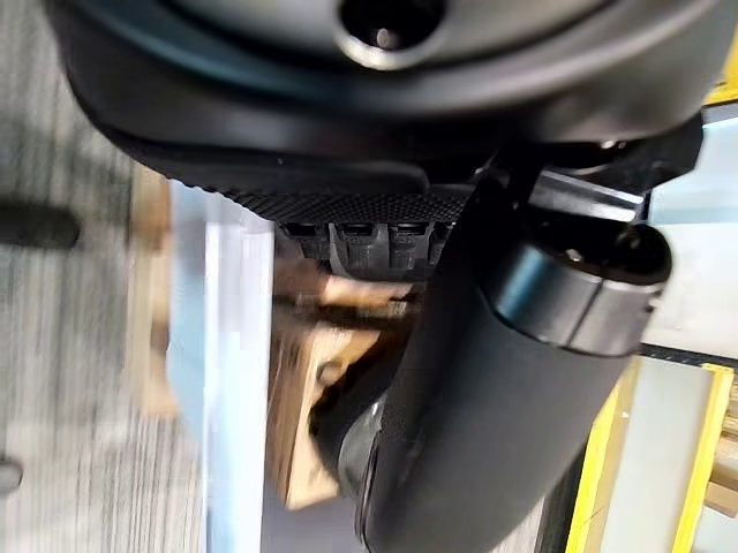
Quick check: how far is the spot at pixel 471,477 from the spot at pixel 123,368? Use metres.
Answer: Approx. 0.723 m
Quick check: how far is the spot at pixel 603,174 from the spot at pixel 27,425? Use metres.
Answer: Approx. 0.794 m
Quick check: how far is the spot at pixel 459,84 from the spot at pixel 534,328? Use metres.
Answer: Approx. 0.036 m
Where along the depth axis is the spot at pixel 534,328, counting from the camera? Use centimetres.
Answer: Approx. 5.4 cm
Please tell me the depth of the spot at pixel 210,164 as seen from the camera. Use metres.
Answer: Approx. 0.058 m
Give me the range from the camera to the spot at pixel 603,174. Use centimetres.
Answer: Approx. 5.4 cm
